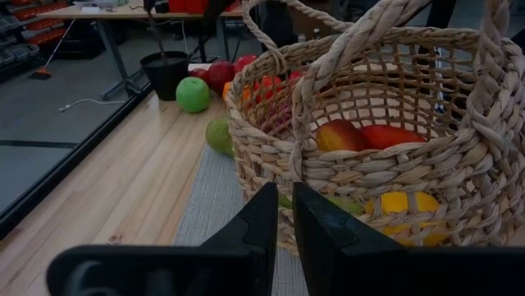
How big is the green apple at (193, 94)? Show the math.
Actual size ≈ 8.1 cm
Opposite edges: (193, 77), (193, 112)
Apparent size = 112 − 77 = 35 px
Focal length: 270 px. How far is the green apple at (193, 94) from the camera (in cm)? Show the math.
Depth = focal length × actual size ÷ apparent size = 270 × 8.1 ÷ 35 = 62.5 cm
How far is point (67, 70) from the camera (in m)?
3.582
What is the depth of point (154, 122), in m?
0.612
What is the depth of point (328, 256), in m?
0.067
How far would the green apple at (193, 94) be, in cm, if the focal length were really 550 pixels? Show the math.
Depth = focal length × actual size ÷ apparent size = 550 × 8.1 ÷ 35 = 127.3 cm
